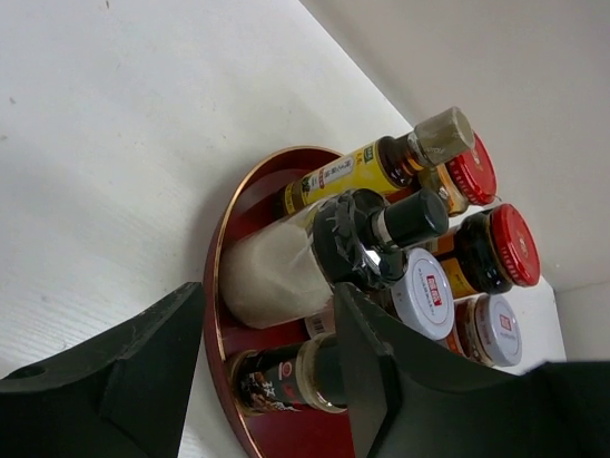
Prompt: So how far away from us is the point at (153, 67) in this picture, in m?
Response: 0.309 m.

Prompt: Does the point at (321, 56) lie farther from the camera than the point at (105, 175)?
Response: Yes.

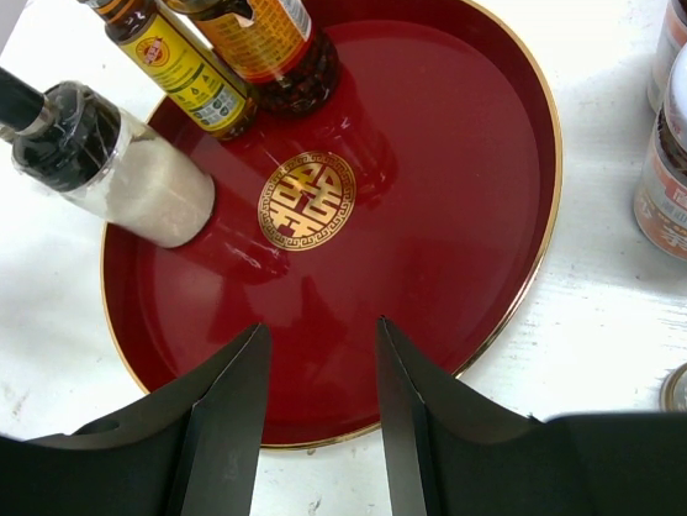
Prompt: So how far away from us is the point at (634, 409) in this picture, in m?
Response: 0.208 m.

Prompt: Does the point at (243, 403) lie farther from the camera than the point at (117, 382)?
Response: No.

